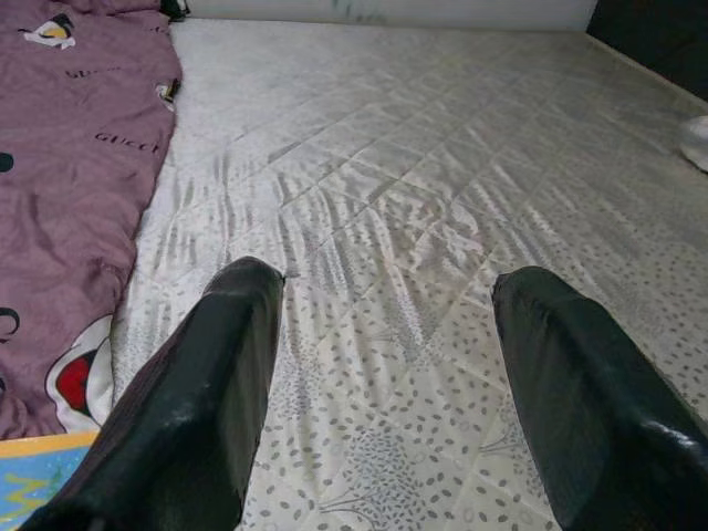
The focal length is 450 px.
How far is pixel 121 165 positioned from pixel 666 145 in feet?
3.43

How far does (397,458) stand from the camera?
0.41 metres

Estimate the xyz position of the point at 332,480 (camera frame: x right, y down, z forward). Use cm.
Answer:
(-1.7, 19.1, 38.9)

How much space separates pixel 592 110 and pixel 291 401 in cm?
98.4

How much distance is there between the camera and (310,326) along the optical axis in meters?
0.51

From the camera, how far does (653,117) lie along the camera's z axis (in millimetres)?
1038

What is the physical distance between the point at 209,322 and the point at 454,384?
436 mm

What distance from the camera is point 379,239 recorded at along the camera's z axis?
0.62 meters

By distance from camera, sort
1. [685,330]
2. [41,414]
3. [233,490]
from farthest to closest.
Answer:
[685,330], [41,414], [233,490]

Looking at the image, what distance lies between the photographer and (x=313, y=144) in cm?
78.9

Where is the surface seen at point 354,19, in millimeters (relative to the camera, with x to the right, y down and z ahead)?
(7, -697, 1302)

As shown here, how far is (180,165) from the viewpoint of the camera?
0.71 metres

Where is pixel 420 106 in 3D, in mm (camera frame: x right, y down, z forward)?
(144, -321, 943)

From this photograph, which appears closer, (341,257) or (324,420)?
(324,420)

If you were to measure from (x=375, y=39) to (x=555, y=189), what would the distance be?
0.72 m

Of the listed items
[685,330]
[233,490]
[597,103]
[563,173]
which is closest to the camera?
[233,490]

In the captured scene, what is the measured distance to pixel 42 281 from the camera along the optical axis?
46.9 cm

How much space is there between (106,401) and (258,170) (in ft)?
1.35

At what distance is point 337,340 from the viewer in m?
0.49

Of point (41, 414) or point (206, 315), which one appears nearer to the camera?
point (206, 315)

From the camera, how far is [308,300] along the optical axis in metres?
0.53

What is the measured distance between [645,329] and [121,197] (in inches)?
27.38

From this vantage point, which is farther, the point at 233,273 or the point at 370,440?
the point at 370,440
